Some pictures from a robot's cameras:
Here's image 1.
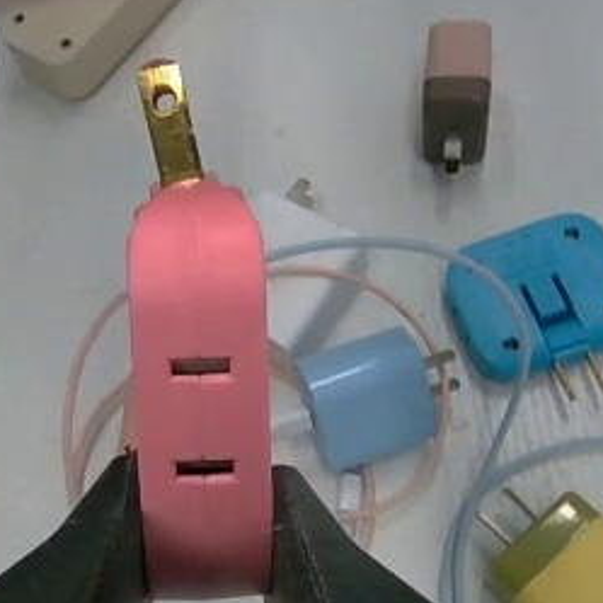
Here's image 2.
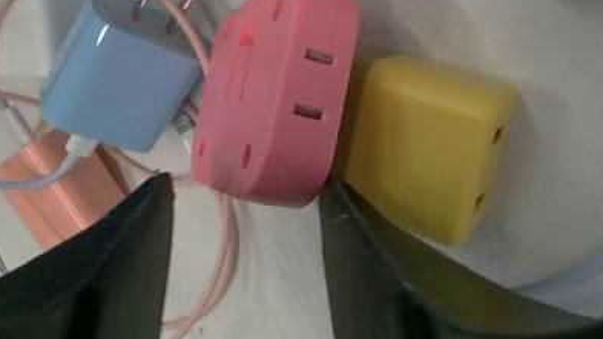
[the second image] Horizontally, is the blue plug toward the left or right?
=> left
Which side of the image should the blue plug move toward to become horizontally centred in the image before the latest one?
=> left
